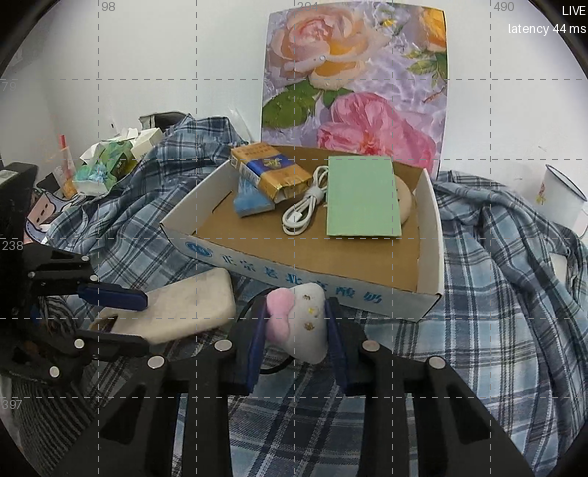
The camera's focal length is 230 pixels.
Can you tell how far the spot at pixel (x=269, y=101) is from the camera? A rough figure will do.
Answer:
It's about 329 mm away.
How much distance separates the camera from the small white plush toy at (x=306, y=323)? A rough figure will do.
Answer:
Its depth is about 103 mm.
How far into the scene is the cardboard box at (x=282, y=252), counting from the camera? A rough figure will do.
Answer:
Somewhere near 207 mm.
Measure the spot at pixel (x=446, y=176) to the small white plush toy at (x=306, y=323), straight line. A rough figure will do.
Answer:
I'd say 308 mm.
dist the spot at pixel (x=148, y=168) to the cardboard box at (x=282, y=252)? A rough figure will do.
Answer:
Estimated: 294 mm.
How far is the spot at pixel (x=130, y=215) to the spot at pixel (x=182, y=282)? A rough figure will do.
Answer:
Around 204 mm.
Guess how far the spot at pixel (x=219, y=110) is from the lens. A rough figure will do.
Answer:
It's about 460 mm away.
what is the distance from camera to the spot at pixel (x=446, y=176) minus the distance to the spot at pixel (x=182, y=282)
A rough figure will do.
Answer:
By about 98 mm.
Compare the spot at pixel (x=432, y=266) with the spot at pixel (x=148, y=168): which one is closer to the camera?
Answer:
The spot at pixel (x=432, y=266) is nearer the lens.
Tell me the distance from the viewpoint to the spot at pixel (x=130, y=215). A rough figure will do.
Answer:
276 mm, roughly.
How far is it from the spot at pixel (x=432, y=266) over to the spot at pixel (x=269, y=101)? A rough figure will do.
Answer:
It comes to 351 mm.
